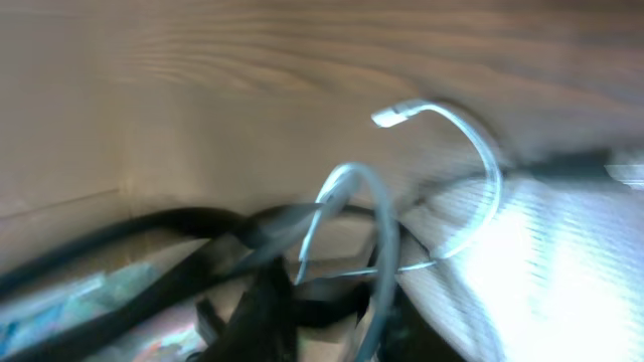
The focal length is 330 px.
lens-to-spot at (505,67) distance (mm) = 160
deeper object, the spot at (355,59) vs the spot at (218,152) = spot at (218,152)
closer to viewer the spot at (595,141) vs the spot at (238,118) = spot at (595,141)
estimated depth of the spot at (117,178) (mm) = 796
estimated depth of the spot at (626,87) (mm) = 132
